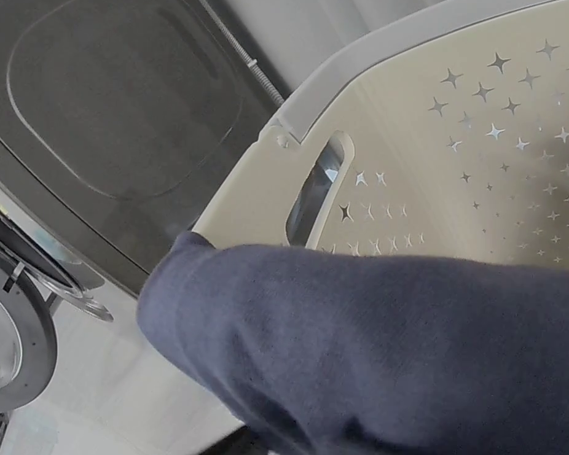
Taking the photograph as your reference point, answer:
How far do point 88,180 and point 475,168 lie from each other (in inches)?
15.32

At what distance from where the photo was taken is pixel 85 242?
0.308 metres

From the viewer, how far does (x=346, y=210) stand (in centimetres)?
22.3

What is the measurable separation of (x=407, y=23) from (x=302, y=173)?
149 mm

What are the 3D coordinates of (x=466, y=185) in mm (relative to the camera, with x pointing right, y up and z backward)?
(181, 47, -286)

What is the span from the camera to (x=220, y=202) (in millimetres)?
149

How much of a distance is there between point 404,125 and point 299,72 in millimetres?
455

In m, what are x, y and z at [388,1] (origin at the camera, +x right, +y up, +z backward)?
(0.161, 0.412, -0.490)

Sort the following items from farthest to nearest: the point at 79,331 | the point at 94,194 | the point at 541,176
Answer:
1. the point at 79,331
2. the point at 94,194
3. the point at 541,176

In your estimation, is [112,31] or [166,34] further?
[166,34]

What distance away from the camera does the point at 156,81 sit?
0.388 meters

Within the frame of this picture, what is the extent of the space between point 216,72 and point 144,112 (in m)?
0.142

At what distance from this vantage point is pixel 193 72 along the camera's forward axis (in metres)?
0.432

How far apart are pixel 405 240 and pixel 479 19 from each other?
19.4 cm

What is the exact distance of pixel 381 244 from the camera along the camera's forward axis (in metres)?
0.247

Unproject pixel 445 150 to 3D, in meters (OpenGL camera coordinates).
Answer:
(0.146, 0.076, -0.269)

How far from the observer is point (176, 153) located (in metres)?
0.397

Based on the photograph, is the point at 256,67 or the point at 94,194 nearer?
the point at 94,194

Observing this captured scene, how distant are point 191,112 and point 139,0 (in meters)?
0.175

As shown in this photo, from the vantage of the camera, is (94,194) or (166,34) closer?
(94,194)

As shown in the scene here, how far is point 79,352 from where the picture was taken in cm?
144.9

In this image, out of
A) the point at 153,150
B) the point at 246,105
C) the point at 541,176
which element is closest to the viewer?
the point at 541,176

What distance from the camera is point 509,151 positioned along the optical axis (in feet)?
0.794
